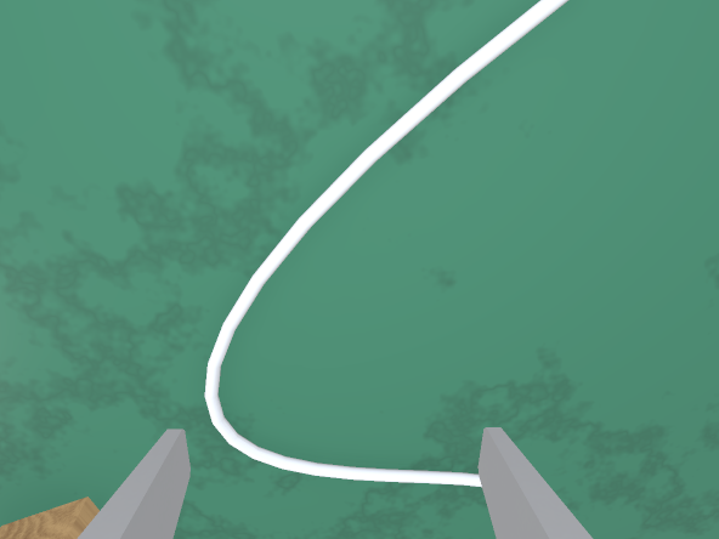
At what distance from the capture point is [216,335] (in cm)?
17.6

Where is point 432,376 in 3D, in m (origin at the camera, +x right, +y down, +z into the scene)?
(0.029, 0.043, 0.192)

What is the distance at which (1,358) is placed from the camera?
0.566 ft

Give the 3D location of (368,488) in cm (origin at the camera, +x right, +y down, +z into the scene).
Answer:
(0.4, 9.7, 21.4)

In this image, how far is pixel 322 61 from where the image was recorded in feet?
0.467

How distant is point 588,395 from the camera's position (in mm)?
203

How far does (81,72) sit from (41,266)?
0.220ft

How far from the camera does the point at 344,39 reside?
0.461ft

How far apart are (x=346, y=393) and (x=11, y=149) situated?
0.143 metres

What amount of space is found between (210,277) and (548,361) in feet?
0.440

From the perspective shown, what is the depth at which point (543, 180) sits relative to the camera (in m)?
0.164

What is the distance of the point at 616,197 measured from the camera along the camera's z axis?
168 mm

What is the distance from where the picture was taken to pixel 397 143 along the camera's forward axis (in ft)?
0.506

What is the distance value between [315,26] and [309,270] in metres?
0.078

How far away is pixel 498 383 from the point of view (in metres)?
0.196

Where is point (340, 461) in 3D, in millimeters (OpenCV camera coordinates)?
(-8, 82, 206)
